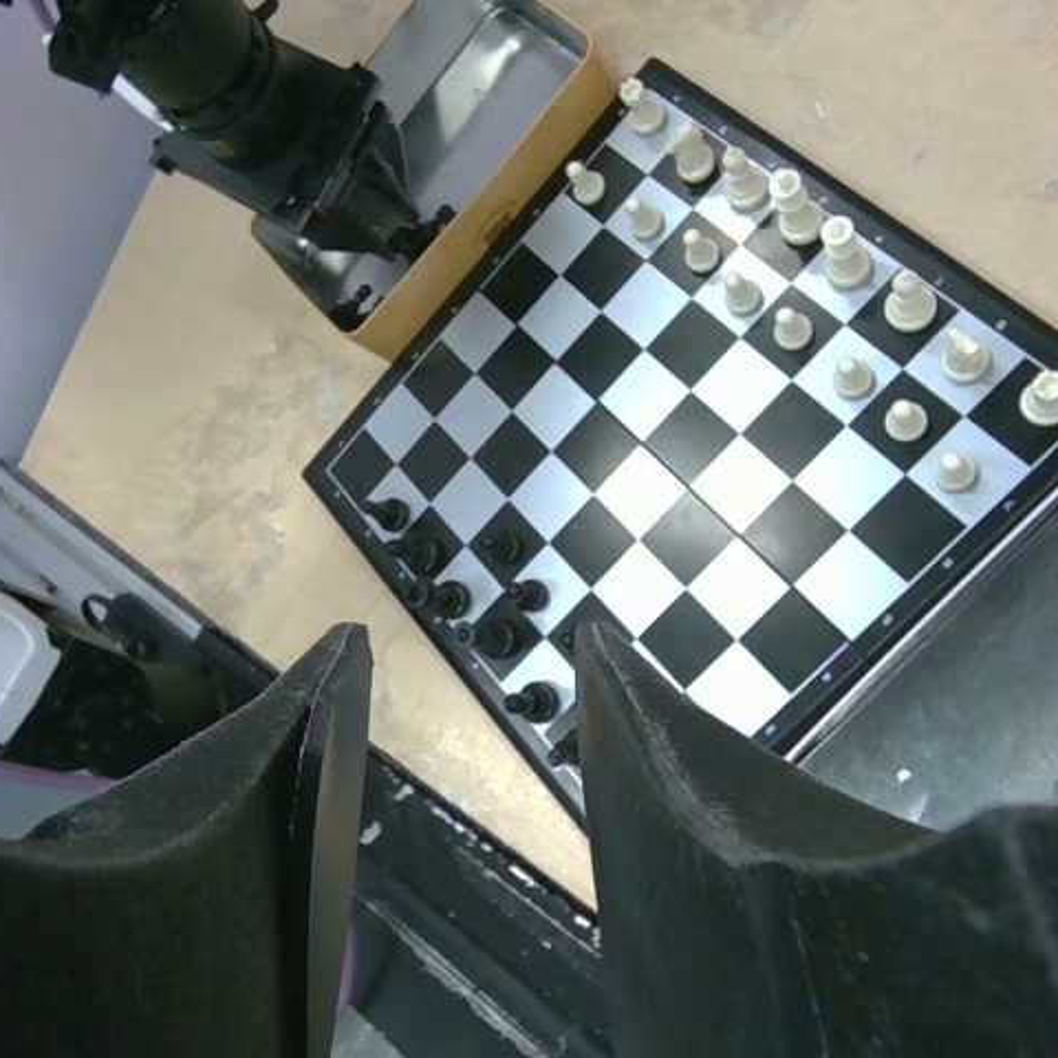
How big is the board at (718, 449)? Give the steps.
Real span ≈ 28.0 cm
Opposite edges: (494, 712), (906, 229)
Span in the image = √((906 − 494)² + (712 − 229)²) = 635 px
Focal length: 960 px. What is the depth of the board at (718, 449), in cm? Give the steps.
Distance = focal length × real span ÷ span in the image = 960 × 28.0 ÷ 635 = 42.3 cm
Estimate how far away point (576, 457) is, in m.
0.457
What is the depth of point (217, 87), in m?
0.385
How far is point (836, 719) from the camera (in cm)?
38.8
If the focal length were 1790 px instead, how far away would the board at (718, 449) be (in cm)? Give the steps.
Distance = focal length × real span ÷ span in the image = 1790 × 28.0 ÷ 635 = 78.9 cm
